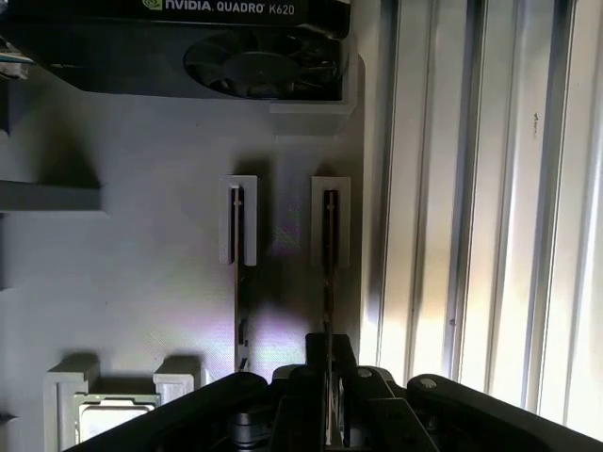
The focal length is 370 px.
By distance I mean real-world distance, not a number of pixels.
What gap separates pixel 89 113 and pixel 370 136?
4.89 inches

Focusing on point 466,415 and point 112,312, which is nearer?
point 466,415

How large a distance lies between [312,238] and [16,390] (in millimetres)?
153

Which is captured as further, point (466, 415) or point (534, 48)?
point (534, 48)

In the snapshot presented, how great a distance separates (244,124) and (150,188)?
50 mm

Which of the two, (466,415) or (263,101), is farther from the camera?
(263,101)

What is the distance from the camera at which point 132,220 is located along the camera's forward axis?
0.164 meters

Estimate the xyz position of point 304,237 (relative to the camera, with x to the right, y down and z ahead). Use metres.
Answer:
(0.001, 0.003, 0.166)

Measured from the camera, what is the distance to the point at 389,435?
77mm

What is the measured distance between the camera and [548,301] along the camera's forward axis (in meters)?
0.177

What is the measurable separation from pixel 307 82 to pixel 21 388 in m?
0.184

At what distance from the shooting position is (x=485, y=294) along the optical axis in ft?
0.576

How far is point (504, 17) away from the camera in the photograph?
0.167 meters

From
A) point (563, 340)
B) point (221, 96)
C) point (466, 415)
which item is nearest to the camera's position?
point (466, 415)

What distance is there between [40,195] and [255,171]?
81 millimetres

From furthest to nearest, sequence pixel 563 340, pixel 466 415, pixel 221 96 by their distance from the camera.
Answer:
pixel 563 340, pixel 221 96, pixel 466 415

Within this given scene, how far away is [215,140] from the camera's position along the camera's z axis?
0.533ft

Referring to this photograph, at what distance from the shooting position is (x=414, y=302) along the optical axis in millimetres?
176

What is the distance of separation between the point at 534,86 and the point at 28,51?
19.7 cm

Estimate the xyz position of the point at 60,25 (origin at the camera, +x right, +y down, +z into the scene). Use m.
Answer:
(-0.061, -0.051, 0.092)

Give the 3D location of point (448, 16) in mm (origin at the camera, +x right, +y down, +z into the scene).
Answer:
(66, -96, 166)

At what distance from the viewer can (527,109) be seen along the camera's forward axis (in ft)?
0.558

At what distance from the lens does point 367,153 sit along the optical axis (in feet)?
0.555
